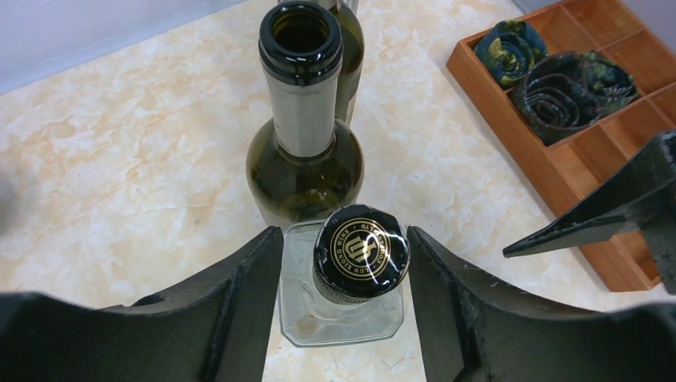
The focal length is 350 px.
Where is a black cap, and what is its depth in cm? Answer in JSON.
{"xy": [359, 263], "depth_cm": 9.9}
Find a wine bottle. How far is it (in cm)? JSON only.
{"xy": [304, 155], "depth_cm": 17.1}
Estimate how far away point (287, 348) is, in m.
0.34
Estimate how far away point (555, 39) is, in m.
0.48
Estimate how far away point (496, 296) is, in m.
0.08
